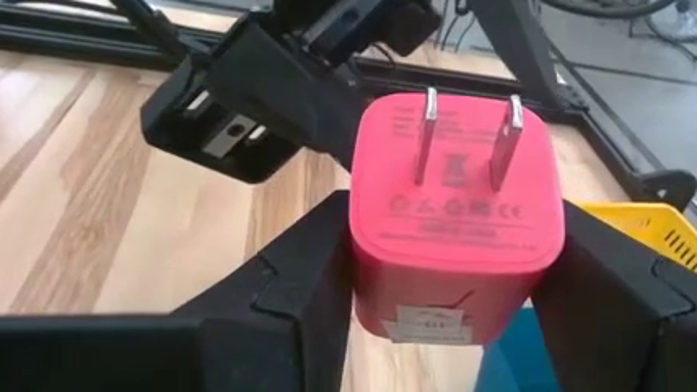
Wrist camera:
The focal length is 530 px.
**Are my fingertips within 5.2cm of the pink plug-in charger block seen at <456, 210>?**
Yep.

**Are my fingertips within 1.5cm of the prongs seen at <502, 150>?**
Nope.

